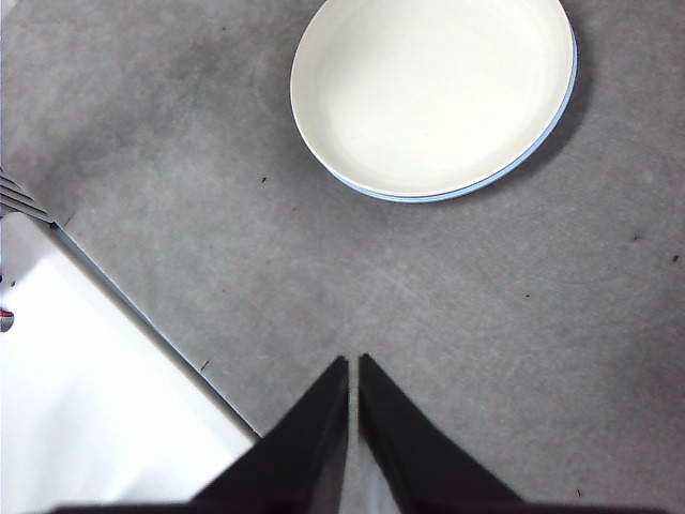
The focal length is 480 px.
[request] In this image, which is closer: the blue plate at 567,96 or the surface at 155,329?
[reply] blue plate at 567,96
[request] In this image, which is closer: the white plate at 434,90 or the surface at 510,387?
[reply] surface at 510,387
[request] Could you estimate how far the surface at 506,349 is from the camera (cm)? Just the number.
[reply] 30.5
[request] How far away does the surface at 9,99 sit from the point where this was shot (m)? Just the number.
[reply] 0.562
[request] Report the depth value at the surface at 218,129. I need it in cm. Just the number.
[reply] 44.1
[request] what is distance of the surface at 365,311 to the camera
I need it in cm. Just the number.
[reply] 34.5
